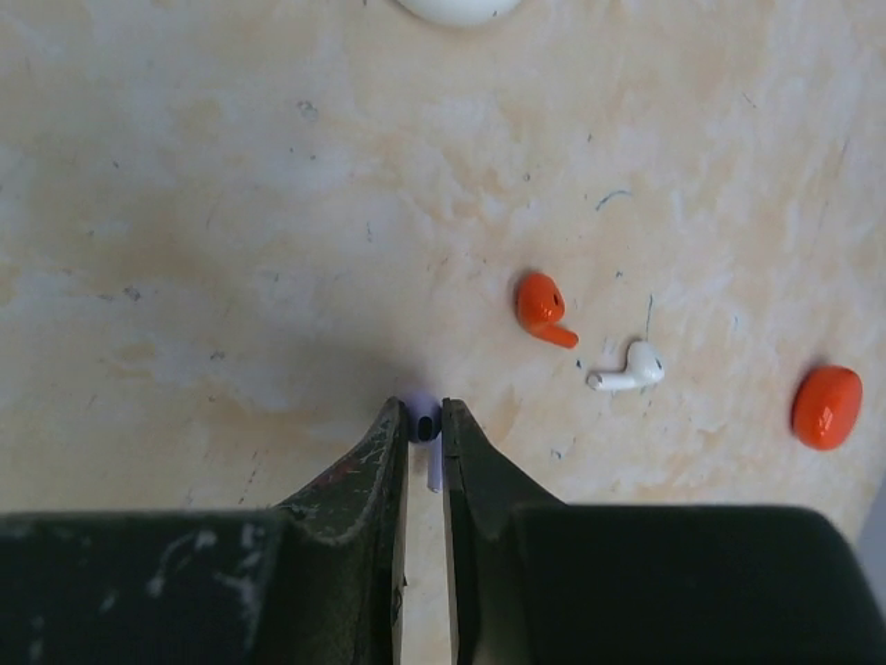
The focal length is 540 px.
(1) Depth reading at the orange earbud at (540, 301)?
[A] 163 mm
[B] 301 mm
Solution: [A]
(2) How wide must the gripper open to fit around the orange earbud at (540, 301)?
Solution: 14 mm.
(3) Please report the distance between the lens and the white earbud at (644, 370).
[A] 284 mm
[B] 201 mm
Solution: [B]
